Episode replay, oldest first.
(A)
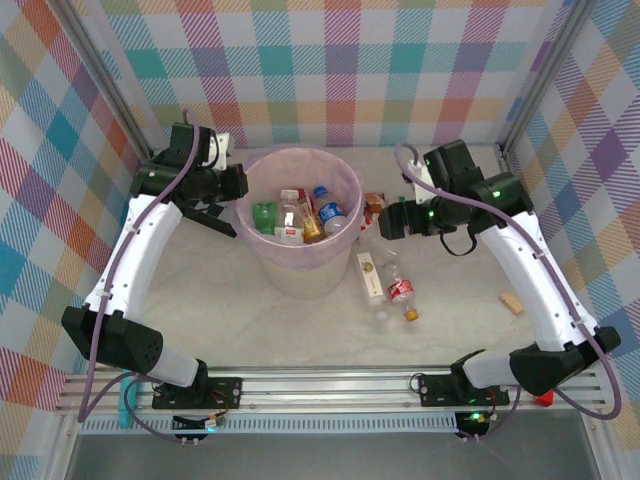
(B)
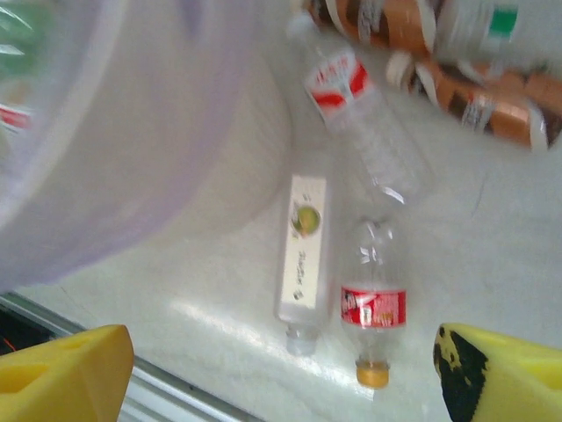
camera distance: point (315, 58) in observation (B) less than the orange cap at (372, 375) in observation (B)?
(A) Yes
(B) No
(B)
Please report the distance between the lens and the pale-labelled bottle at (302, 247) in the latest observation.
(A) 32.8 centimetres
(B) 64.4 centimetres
(A)
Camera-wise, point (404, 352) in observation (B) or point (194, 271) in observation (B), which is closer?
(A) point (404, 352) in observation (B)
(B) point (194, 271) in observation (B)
(A)
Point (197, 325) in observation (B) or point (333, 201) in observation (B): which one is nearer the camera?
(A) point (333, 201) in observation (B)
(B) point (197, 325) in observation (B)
(A)
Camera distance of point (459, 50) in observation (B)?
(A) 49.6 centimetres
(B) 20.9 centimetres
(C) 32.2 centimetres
(C)
